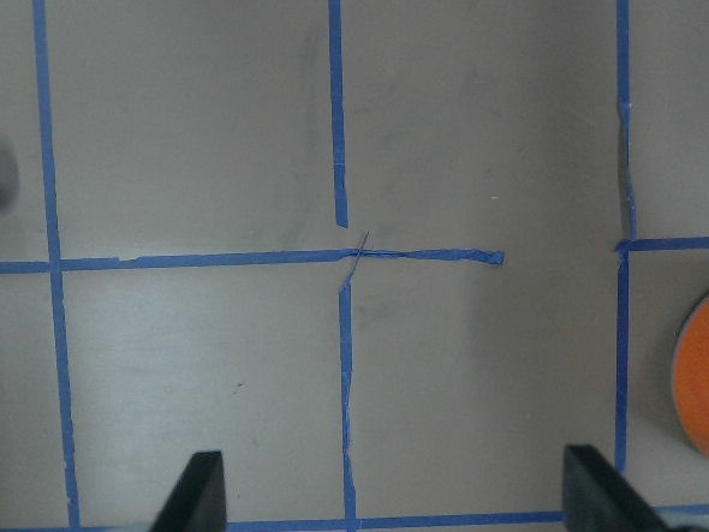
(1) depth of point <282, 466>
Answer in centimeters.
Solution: about 48.8 centimeters
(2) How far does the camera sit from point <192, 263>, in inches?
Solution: about 18.5 inches
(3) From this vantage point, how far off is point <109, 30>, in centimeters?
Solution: about 45.2 centimeters
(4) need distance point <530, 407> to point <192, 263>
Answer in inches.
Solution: about 12.4 inches
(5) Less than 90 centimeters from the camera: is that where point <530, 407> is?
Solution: yes
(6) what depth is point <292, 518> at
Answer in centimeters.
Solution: about 49.3 centimeters
